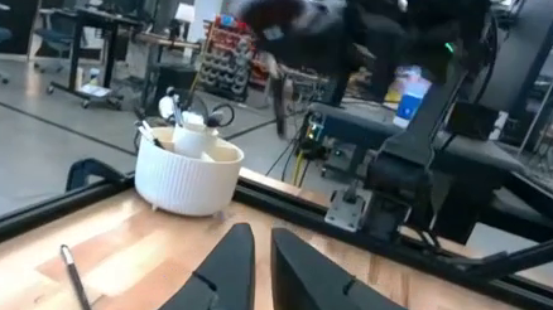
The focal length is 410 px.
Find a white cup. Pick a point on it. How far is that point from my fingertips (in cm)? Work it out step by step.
Where the fingertips would meet: pixel (267, 243), depth ≈ 11.0 cm
White cup: pixel (193, 137), depth ≈ 55.8 cm
Ahead = object depth − fingertip depth = 55.8 − 11.0 = 44.8 cm
Right of the fingertips ≈ -5.9 cm
Down from the fingertips ≈ -6.6 cm
Distance = √(ahead² + right² + down²) = √(44.8² + (-5.9)² + (-6.6)²) = 45.7 cm
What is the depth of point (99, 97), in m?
4.26
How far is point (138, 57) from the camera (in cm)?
528.5
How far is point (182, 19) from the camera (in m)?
5.01
